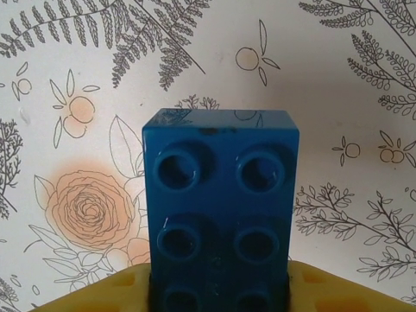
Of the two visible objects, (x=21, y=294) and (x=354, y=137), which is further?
(x=21, y=294)

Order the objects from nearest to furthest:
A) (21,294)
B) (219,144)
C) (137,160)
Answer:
1. (219,144)
2. (137,160)
3. (21,294)

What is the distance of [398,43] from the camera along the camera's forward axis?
0.113 meters

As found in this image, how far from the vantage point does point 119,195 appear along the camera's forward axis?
0.142 meters

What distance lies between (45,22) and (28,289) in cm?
12.2

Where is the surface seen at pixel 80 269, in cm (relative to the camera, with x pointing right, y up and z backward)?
(-5.9, -5.2, -15.6)

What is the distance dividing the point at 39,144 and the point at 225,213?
0.101 m

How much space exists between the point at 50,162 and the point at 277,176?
109 millimetres

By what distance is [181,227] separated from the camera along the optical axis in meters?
0.071

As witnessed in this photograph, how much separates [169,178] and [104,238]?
0.094 meters

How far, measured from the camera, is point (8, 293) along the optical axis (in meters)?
0.165

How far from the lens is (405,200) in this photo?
0.425 ft

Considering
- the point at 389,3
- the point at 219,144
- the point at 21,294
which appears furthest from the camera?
the point at 21,294

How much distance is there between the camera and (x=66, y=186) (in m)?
0.144

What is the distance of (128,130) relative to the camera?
0.437ft

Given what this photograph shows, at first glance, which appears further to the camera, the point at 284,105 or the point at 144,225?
the point at 144,225

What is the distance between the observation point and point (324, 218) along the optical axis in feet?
0.444

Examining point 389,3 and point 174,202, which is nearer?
point 174,202

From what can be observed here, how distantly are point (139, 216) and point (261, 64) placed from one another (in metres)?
0.079

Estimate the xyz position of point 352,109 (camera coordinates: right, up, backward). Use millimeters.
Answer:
(53, 17, -121)

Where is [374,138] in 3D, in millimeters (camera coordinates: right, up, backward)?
(62, 6, -124)

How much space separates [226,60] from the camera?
0.121 meters
